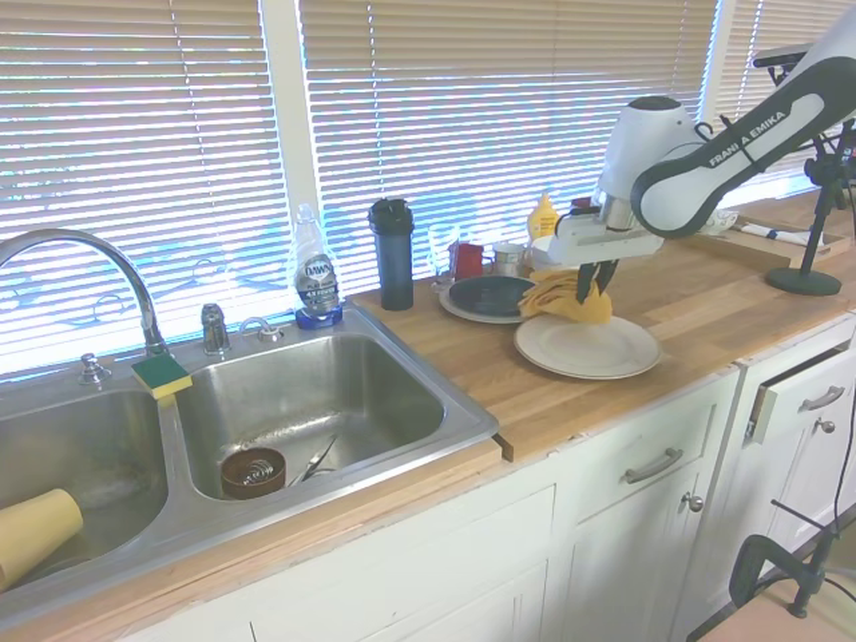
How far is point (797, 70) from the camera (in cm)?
55.0
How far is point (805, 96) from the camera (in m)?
0.538
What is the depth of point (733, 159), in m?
0.592
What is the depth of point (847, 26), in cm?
52.7
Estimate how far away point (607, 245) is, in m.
0.844
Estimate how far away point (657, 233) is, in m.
0.677
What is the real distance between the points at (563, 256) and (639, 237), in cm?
13.6
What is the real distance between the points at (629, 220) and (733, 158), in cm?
20.2
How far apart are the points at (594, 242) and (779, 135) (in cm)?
30.3
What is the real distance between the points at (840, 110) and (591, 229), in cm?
33.2
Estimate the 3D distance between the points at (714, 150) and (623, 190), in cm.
16.9
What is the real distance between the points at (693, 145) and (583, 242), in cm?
20.1
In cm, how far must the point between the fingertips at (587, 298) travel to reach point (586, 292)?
3.4
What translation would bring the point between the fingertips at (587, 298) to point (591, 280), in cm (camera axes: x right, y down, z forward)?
-0.7, -3.0, -4.6
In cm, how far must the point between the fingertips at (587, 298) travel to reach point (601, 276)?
5.6
